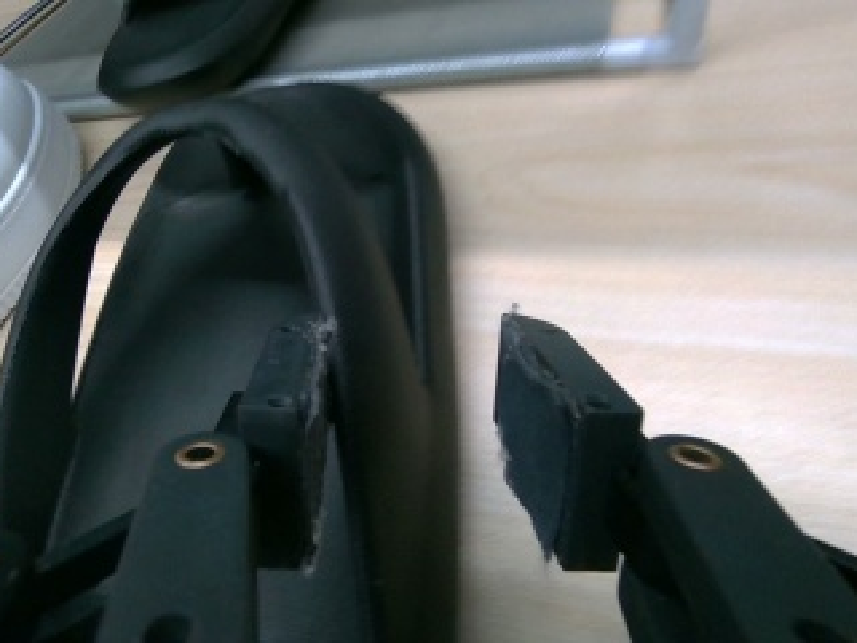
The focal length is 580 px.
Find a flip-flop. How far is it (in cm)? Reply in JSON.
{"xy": [237, 269], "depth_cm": 19.9}
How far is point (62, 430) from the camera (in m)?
0.183
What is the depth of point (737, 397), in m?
0.136
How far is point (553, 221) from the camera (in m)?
0.187
